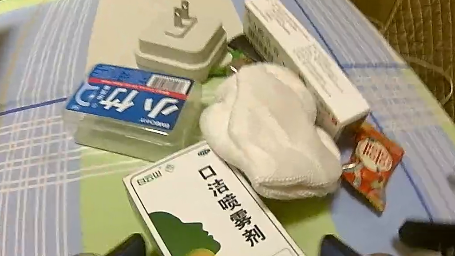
Of the white plug adapter and the red snack packet at pixel (374, 166), how many sit further right in the photo than the red snack packet at pixel (374, 166): none or one?
None
To retreat from the red snack packet at pixel (374, 166), should a gripper at the image's centre head left or right in the picture?
Left
Would swinging the camera left bring the long white box at pixel (305, 63) closer to the middle of the image?
No
